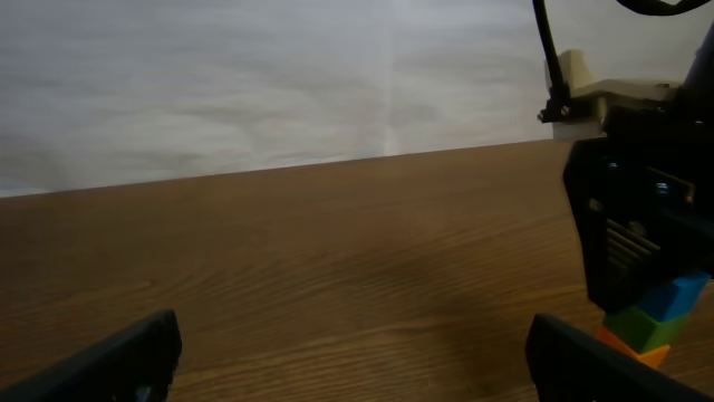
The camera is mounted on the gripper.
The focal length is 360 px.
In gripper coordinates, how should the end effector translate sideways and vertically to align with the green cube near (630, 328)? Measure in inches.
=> Right: 6.6in, down: 3.7in.
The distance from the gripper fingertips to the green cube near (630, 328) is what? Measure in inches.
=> 8.6in.
